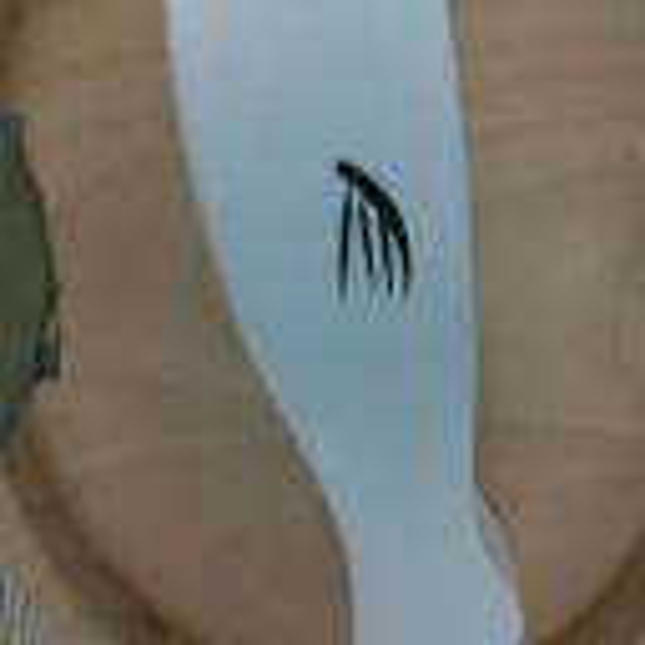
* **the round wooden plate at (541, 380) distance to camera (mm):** 83
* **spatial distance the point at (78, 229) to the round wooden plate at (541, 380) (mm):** 64
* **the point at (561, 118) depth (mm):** 75
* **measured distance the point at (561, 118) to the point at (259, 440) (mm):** 52
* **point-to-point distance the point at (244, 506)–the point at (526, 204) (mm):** 52
